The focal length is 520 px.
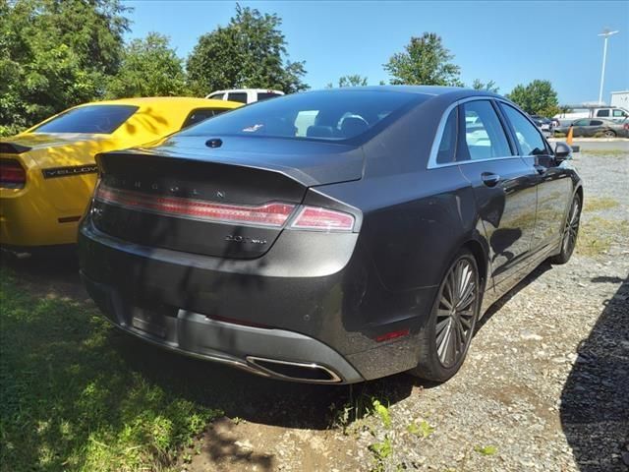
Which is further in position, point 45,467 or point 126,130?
point 126,130

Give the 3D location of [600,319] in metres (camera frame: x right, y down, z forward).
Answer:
(2.04, 0.59, 3.72)

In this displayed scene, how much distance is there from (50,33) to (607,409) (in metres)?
15.6

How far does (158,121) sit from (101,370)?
2786 mm

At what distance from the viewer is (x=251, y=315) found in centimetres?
208

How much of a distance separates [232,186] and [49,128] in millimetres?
3724

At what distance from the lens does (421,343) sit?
2453 millimetres

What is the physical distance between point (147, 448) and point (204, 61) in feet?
98.0

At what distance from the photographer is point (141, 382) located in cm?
276

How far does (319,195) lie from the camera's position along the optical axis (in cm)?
204

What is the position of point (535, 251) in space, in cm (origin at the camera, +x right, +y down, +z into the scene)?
(168, 12, 398)

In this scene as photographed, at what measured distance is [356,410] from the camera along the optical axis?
8.52ft

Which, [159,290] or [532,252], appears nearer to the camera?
[159,290]

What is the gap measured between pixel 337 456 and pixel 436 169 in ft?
4.71

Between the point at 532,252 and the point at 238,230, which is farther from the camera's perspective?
the point at 532,252

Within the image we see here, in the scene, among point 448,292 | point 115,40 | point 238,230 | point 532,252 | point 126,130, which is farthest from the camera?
point 115,40

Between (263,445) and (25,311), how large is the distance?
2160 millimetres

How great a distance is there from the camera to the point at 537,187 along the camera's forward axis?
3.79m

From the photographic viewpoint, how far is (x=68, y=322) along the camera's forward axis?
3.45m

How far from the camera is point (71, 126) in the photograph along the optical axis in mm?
4926

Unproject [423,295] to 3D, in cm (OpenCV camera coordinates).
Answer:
(49, 27, 237)

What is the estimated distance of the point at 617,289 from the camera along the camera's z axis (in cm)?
431

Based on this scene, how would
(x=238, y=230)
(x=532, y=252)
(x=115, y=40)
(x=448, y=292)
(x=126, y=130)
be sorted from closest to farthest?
(x=238, y=230), (x=448, y=292), (x=532, y=252), (x=126, y=130), (x=115, y=40)
